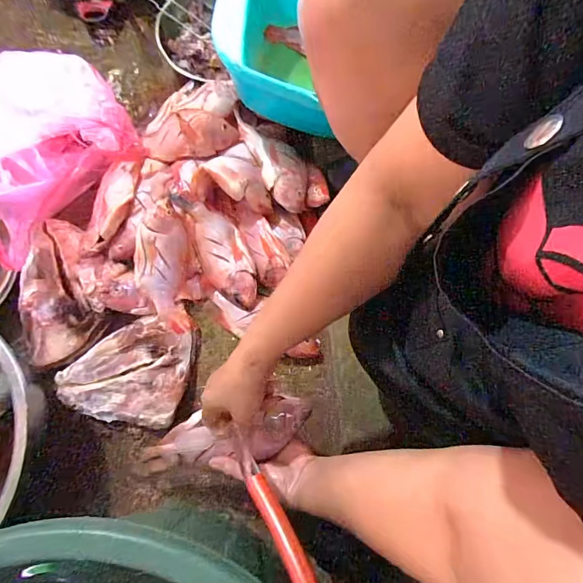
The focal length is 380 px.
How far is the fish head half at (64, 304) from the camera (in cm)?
60.5
